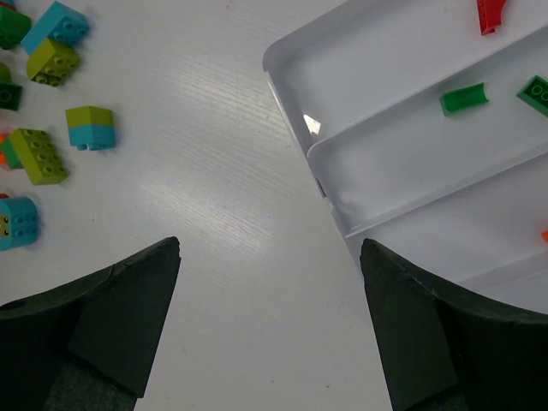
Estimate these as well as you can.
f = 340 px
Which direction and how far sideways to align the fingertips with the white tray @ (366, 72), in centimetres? From here, 7.8 centimetres right.
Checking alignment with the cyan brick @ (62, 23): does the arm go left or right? left
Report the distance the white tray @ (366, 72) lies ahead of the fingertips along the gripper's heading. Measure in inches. About 7.6 inches along the axis.
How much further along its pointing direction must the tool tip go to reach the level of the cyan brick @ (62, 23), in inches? Roughly 10.9 inches.
